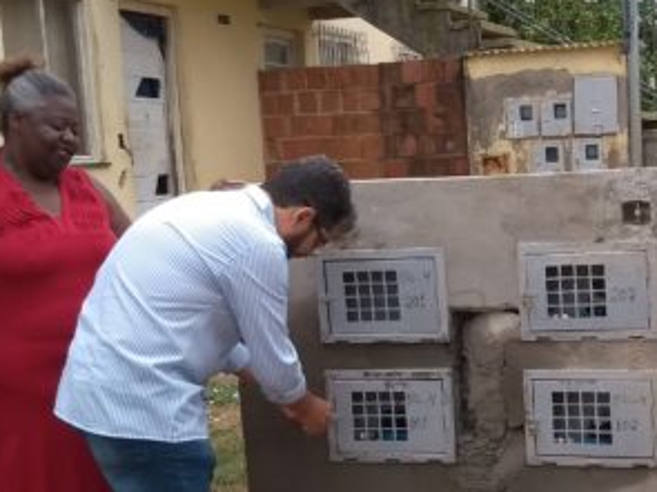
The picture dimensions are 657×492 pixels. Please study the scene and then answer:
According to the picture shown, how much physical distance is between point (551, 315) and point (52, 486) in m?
1.39

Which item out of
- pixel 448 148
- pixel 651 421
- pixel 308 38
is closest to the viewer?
pixel 651 421

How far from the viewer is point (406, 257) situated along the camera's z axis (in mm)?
3469

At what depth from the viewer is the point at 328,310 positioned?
3.58 m

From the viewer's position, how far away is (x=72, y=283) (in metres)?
3.50

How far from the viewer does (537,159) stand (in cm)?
1050

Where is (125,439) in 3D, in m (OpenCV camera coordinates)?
(-0.46, 0.44, 2.98)

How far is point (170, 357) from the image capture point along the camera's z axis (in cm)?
299

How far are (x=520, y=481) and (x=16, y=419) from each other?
134 centimetres

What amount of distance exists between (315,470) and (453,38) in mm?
9023

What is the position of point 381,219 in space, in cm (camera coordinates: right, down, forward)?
(15, -7, 351)

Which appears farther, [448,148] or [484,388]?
[448,148]

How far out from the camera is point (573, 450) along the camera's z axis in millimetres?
3327

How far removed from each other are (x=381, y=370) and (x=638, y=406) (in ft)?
2.38

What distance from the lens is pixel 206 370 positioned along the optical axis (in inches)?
121

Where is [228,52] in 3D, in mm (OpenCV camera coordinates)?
(-936, -1849, 12649)

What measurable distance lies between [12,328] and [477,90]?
7383 mm

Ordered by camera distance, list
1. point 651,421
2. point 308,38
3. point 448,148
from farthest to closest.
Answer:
point 308,38, point 448,148, point 651,421

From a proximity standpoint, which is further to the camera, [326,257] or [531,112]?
[531,112]

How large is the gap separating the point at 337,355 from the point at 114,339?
780mm

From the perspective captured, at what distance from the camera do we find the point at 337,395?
3.59 metres

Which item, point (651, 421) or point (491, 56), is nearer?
point (651, 421)

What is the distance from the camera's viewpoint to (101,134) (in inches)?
421
